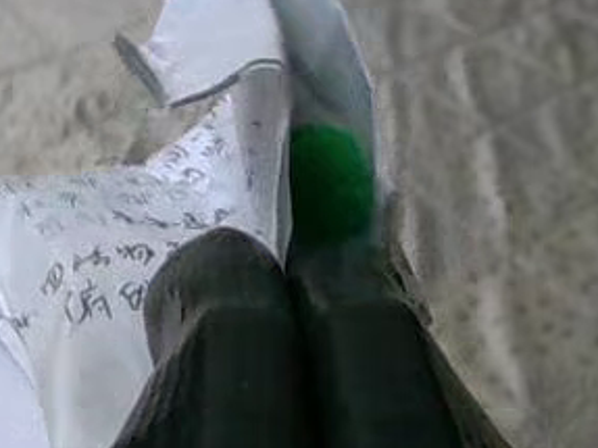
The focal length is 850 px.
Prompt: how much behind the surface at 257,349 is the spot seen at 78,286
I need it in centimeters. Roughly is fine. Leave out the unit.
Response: 5

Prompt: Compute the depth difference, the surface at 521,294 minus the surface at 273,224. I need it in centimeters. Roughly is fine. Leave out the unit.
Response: 41

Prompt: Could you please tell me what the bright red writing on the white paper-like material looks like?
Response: The writing on the white material is actually dark rather than bright red, and it looks like handwritten characters.

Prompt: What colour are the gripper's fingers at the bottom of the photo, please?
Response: Black or very dark grey.

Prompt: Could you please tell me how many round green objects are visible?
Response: There is one round green object visible.

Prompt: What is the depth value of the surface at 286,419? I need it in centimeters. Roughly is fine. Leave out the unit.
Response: 6

